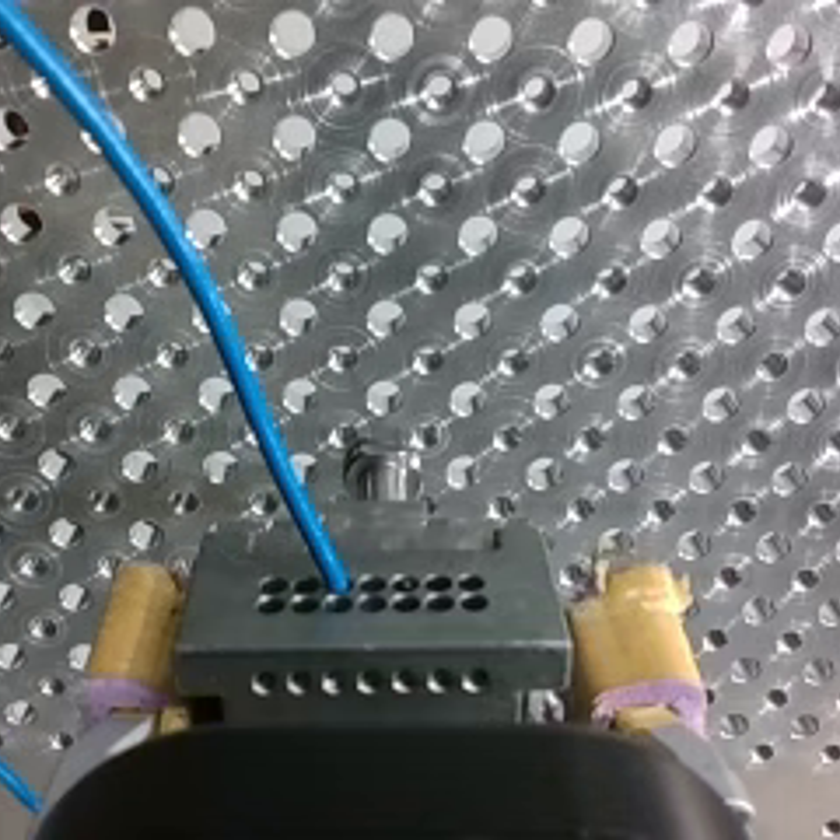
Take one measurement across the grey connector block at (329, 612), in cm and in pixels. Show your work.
Actual span ≈ 4.4 cm
Endpoints: (187, 612), (561, 612)
Span in the image = 561 − 187 = 374 px
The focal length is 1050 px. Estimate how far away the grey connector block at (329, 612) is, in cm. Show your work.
Distance = focal length × actual span ÷ span in the image = 1050 × 4.4 ÷ 374 = 12.4 cm
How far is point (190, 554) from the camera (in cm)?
27.4
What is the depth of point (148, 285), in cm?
23.8
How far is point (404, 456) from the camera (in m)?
0.258
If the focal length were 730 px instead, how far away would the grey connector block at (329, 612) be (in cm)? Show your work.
Distance = focal length × actual span ÷ span in the image = 730 × 4.4 ÷ 374 = 8.6 cm
